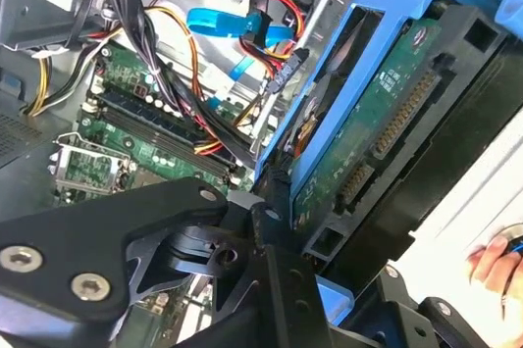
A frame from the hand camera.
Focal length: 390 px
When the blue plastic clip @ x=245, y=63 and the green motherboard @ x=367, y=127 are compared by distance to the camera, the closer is the green motherboard.
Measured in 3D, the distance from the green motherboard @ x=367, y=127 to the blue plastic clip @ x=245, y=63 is 0.236 m.
